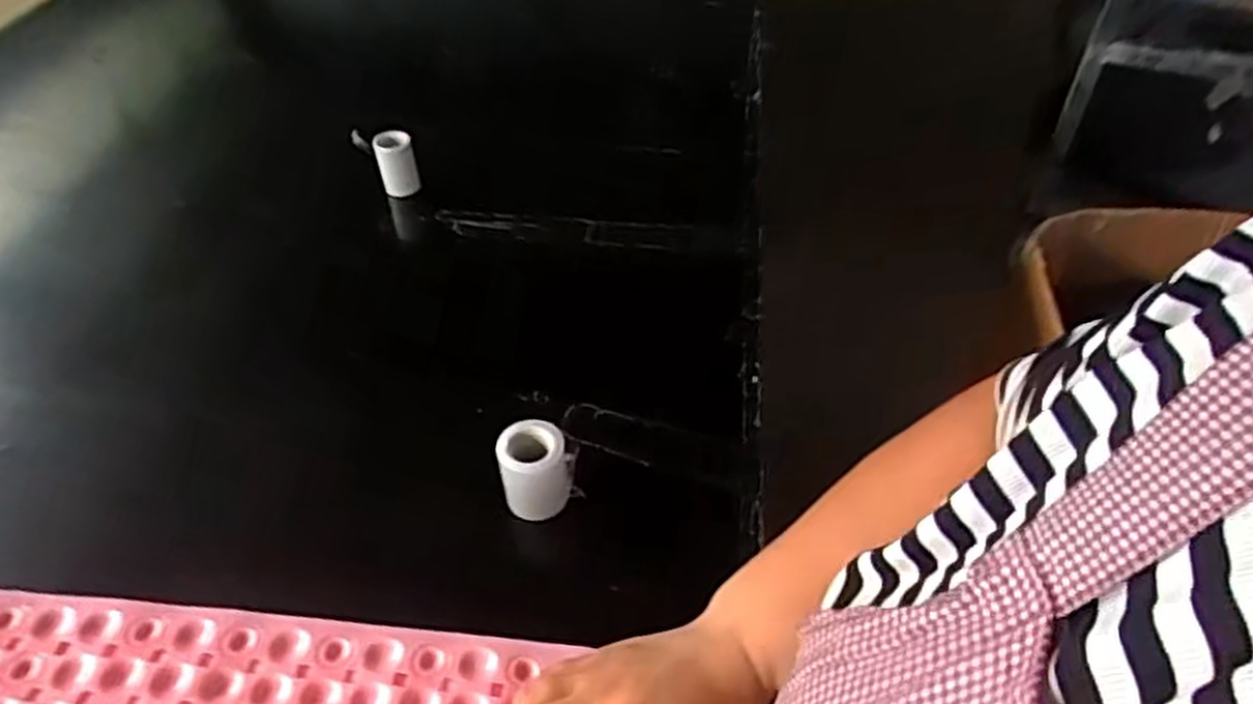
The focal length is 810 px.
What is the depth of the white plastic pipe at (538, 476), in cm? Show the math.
Edges: (533, 419), (533, 522)
Actual size ≈ 7.9 cm
Apparent size = 522 - 419 = 103 px
Depth = focal length × actual size / apparent size = 810 × 7.9 / 103 = 62.1 cm
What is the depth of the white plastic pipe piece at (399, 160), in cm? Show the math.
Edges: (389, 129), (403, 198)
Actual size ≈ 8.3 cm
Apparent size = √((403 - 389)² + (198 - 129)²) = 70 px
Depth = focal length × actual size / apparent size = 810 × 8.3 / 70 = 96.0 cm
